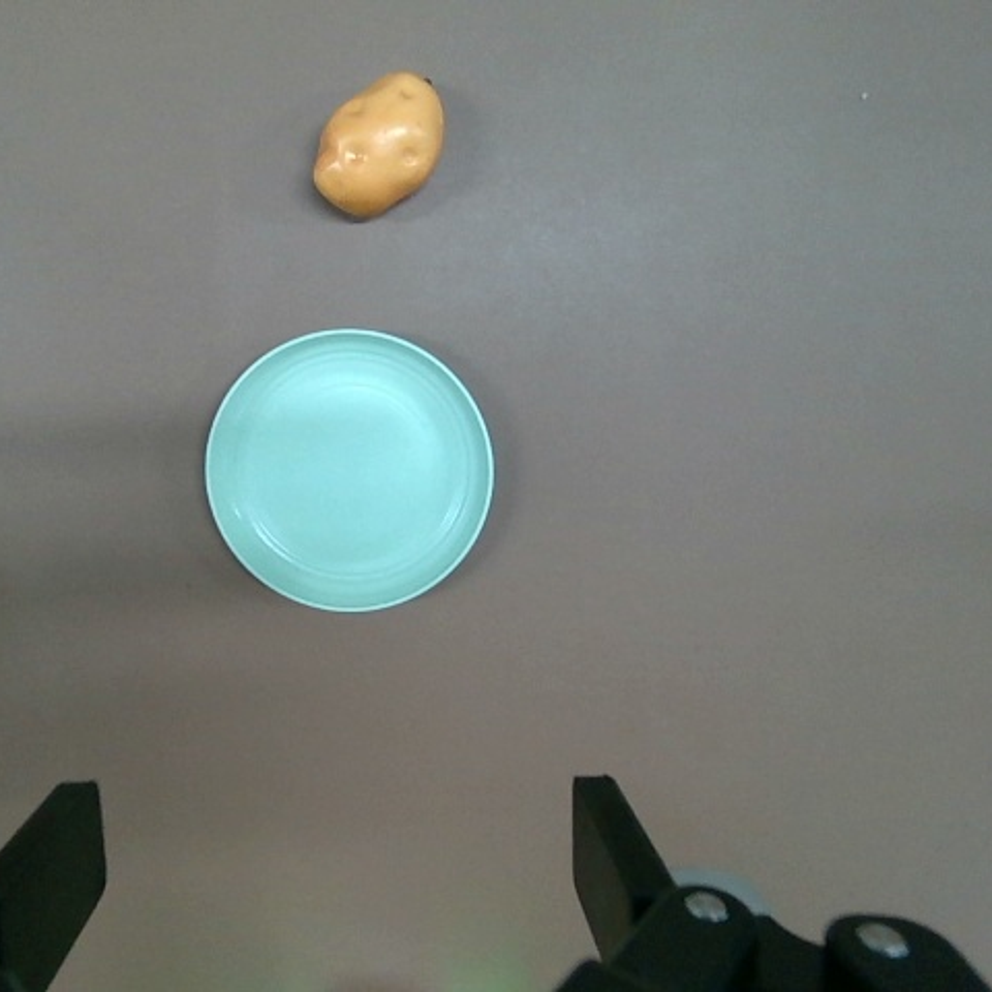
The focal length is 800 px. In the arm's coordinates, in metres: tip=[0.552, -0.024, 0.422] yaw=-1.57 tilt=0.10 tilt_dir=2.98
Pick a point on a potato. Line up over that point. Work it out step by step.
Potato: at (381, 145)
Spot straight below the gripper: (393, 442)
Offset right in the image ~ -0.003 m
Offset up in the image ~ 0.188 m
Image right, in the arm's axes = (cos(yaw), sin(yaw)) = (cos(-1.57), sin(-1.57)) = (0.001, -1.000)
Image up, in the arm's axes = (-sin(yaw), cos(yaw)) = (1.000, 0.001)
Move = offset right * image right + offset up * image up = -0.003 * (0.001, -1.000) + 0.188 * (1.000, 0.001) = (0.188, 0.003) m
New position = tip + move = (0.552, -0.024) + (0.188, 0.003) = (0.740, -0.021) m
Length of the move = sqrt(0.188**2 + 0.003**2) = 0.188 m
Lined up before moving (within 0.02 m)? 0.188 >= 0.02, so no
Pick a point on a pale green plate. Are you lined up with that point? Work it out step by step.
Pale green plate: at (350, 468)
Spot straight below the gripper: (393, 442)
Offset right in the image ~ -0.031 m
Offset up in the image ~ -0.018 m
Image right, in the arm's axes = (cos(yaw), sin(yaw)) = (cos(-1.57), sin(-1.57)) = (0.001, -1.000)
Image up, in the arm's axes = (-sin(yaw), cos(yaw)) = (1.000, 0.001)
Move = offset right * image right + offset up * image up = -0.031 * (0.001, -1.000) + (-0.018) * (1.000, 0.001) = (-0.018, 0.031) m
New position = tip + move = (0.552, -0.024) + (-0.018, 0.031) = (0.534, 0.007) m
Length of the move = sqrt((-0.018)**2 + 0.031**2) = 0.036 m
Lined up (within 0.02 m)? 0.036 >= 0.02, so no
